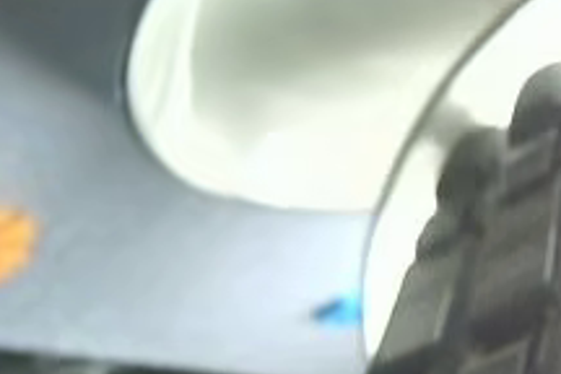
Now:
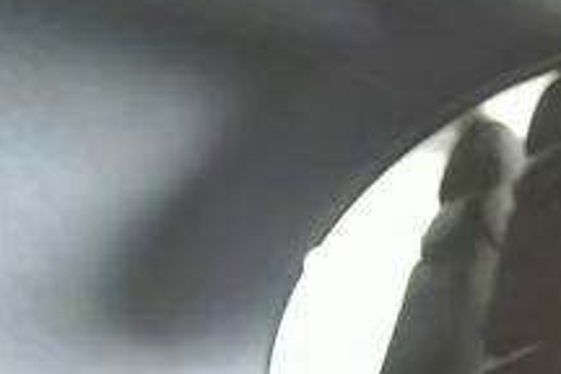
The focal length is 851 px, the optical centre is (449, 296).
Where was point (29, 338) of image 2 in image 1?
[0, 83]
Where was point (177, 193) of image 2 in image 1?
out of view
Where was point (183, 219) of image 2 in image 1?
out of view
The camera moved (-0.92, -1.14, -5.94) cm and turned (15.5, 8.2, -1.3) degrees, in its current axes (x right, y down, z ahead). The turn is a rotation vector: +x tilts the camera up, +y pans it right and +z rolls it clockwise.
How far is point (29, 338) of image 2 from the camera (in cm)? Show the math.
Match in image 1: (0, 83)
Lens distortion: small
Corrected for the turn = (0, 83) rotated by (-15.5, -8.2, 1.3) degrees = (-148, 297)
Disparity in x = -148 - 29 = -177 px
Pixels from centre = -148 - 449 = -597 px
Depth = (focal length * move right - pixels from centre * move ahead) / disparity = (851 * (-0.92) - (-597) * (-5.94)) / (-177) = (-782.92 - 3546.18) / (-177) = -4329.1 / (-177) = 24.5 cm
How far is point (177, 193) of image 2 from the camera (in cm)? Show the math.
Match in image 1: out of view, so can't triangulate
Depth ≈ 20.4 cm
